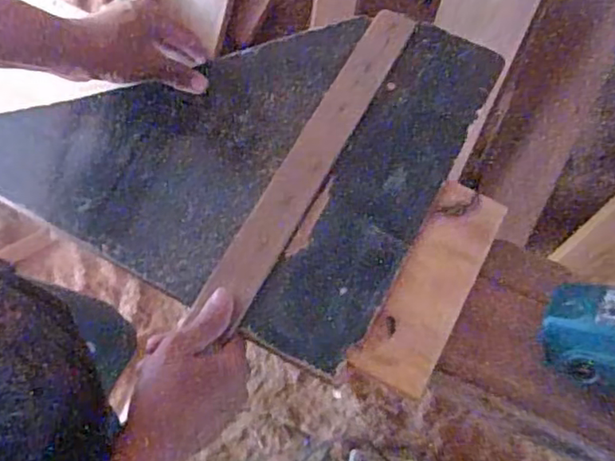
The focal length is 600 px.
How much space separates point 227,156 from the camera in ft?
1.831

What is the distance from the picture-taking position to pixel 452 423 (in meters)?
1.171

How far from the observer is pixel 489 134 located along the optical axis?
1095 millimetres

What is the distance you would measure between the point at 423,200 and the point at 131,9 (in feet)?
0.989

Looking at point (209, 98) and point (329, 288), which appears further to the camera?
point (209, 98)

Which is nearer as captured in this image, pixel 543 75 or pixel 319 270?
pixel 319 270

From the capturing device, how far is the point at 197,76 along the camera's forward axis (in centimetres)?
57.9

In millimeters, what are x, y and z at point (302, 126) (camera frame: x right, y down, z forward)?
(-5, -98, 565)

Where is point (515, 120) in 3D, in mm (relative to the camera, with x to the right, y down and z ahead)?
(377, -200, 1086)

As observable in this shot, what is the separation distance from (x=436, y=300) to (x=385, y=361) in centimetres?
6.7

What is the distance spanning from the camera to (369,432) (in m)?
1.179

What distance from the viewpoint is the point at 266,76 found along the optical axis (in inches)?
23.06

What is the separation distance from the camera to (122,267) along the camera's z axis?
1.696ft

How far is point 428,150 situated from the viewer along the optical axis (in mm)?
549

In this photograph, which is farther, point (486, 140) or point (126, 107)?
point (486, 140)

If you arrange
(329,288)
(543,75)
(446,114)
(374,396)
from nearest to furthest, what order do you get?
(329,288) < (446,114) < (543,75) < (374,396)

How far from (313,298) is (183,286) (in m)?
0.111

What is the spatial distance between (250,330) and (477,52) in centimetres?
34.2

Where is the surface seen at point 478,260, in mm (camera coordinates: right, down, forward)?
(147, 26, 515)

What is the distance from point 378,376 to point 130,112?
0.334 meters

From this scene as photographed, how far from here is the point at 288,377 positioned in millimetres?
1246

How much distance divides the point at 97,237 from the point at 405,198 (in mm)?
274

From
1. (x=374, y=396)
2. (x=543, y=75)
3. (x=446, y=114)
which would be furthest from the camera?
(x=374, y=396)
